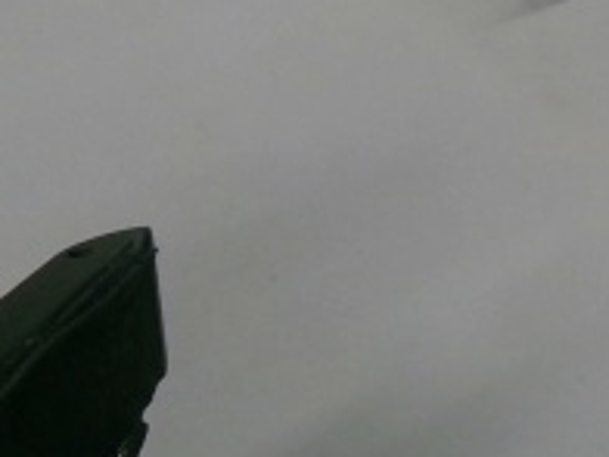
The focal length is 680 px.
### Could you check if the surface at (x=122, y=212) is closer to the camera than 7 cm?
No

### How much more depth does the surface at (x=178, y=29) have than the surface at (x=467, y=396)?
Around 8.5 cm

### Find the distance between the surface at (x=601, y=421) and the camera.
Around 13.5 cm

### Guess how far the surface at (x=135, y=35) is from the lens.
Around 22.5 cm

